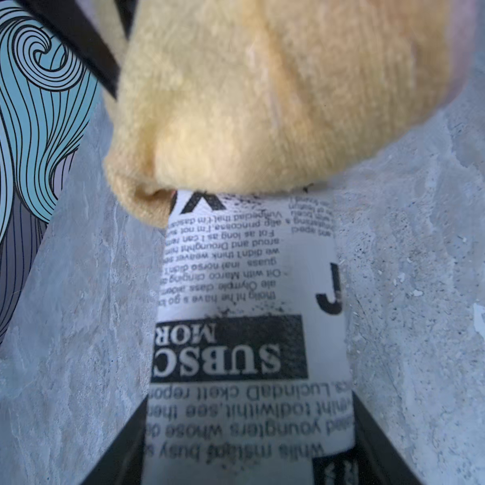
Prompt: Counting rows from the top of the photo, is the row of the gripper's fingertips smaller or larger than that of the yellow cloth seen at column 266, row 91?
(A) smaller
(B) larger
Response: B

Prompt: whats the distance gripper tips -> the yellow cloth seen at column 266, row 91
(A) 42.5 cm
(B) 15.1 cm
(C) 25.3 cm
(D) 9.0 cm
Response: D

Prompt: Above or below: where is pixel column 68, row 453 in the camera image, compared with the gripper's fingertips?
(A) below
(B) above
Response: A

